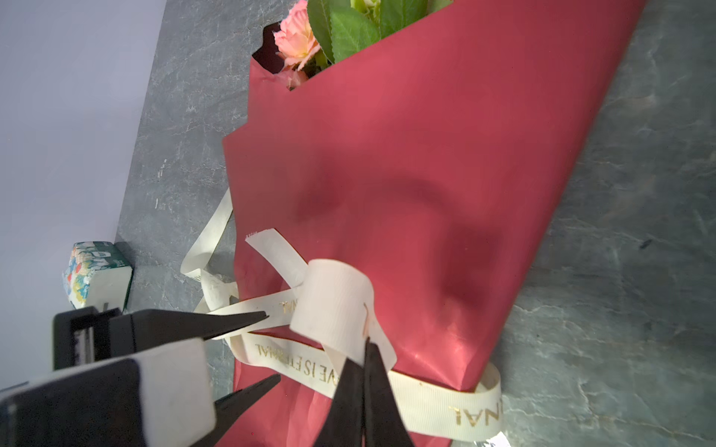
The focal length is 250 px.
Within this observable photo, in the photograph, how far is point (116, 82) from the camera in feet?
1.603

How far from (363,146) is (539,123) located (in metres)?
0.089

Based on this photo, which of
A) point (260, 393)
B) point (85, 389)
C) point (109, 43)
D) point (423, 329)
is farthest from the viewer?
point (109, 43)

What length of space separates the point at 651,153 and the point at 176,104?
57.1cm

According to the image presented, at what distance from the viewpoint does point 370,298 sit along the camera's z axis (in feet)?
0.308

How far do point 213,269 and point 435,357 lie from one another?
0.290 meters

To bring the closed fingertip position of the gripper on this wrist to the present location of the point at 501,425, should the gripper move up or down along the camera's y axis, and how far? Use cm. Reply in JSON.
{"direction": "down", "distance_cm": 5.4}

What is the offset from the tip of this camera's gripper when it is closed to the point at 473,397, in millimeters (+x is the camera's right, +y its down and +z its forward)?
(57, 36, 33)

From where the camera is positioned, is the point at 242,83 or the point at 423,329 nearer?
the point at 423,329

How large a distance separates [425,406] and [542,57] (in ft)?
0.563

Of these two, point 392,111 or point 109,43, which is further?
point 109,43

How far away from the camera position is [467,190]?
0.129m

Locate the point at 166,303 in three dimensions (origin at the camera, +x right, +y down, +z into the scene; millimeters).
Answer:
(-291, 125, 374)

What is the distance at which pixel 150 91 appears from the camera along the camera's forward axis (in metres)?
0.498

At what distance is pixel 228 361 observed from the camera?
284mm

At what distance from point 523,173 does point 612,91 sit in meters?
0.074

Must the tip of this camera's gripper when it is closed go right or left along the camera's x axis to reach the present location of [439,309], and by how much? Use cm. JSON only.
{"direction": "right", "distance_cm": 4.4}

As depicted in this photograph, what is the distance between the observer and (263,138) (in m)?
0.205

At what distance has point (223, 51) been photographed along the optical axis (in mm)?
359

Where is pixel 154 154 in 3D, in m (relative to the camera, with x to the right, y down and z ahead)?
(-0.377, -0.103, 0.456)

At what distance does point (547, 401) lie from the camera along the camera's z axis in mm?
137

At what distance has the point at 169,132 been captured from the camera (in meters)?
0.430

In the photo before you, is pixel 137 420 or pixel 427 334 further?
pixel 427 334

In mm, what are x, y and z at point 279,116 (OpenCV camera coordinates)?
(-61, -69, 187)

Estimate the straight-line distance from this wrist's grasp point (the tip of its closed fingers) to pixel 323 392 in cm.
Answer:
10.2

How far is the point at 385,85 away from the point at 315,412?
210 mm

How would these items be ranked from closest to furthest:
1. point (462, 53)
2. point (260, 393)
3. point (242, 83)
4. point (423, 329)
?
1. point (462, 53)
2. point (423, 329)
3. point (260, 393)
4. point (242, 83)
